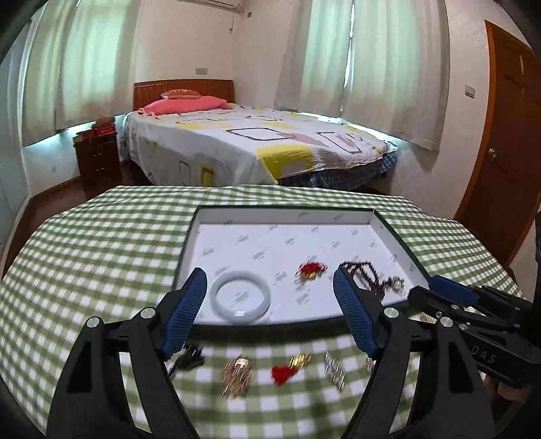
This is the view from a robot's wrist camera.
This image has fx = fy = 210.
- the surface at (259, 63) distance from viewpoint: 7 feet
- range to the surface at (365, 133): 5 feet
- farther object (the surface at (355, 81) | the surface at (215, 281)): The surface at (355, 81)
